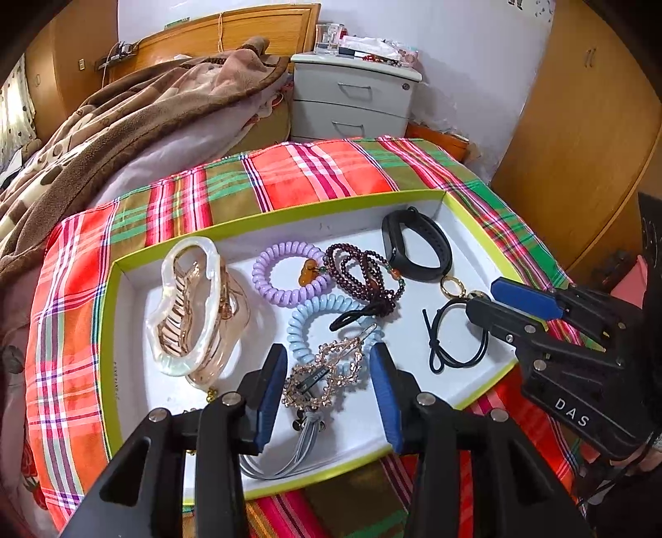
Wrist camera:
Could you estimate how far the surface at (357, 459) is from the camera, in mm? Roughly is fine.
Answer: 88 millimetres.
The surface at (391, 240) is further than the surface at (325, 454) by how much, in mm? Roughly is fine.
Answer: 67 millimetres.
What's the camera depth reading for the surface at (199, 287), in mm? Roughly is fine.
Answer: 156 millimetres.
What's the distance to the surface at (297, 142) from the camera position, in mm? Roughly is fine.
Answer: 799 millimetres.
